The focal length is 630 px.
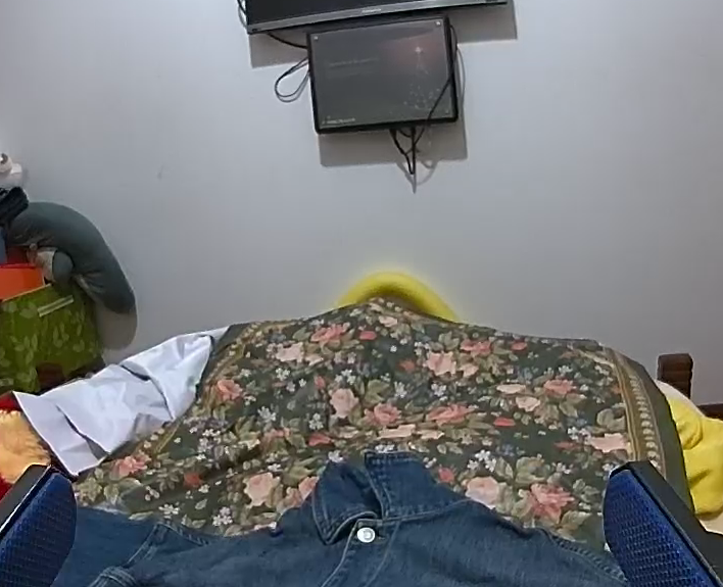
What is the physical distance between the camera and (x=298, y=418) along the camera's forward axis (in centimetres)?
90.8

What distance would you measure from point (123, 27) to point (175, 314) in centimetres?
98.2

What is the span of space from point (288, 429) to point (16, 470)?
40.1cm

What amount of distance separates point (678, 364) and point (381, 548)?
0.813m

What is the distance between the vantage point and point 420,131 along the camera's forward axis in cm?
173.4

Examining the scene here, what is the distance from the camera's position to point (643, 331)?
68.96 inches

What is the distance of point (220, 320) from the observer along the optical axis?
200.5cm

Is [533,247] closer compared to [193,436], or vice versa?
[193,436]

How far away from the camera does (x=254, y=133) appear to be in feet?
5.995

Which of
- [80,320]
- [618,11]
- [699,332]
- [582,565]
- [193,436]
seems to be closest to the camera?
[582,565]

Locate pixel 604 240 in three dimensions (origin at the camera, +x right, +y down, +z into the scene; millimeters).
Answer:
(700, -150, 1710)

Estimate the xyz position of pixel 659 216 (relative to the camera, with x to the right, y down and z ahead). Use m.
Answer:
(0.861, -0.217, 1.659)

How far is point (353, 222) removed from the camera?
6.038ft

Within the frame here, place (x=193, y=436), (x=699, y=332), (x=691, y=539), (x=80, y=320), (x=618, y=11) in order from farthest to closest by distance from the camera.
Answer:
(x=80, y=320) > (x=699, y=332) > (x=618, y=11) > (x=193, y=436) > (x=691, y=539)

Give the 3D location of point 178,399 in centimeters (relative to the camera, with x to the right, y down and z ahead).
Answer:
(-30.5, 17.9, 100.7)

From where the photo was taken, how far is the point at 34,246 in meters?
1.755

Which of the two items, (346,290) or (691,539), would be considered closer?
(691,539)

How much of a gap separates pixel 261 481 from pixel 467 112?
4.217 ft

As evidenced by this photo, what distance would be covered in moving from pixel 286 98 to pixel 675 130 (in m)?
1.142

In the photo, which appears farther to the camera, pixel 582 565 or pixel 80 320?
pixel 80 320

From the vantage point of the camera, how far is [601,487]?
0.614 meters

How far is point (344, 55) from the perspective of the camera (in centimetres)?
164.3

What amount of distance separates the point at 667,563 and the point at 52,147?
225.9 centimetres
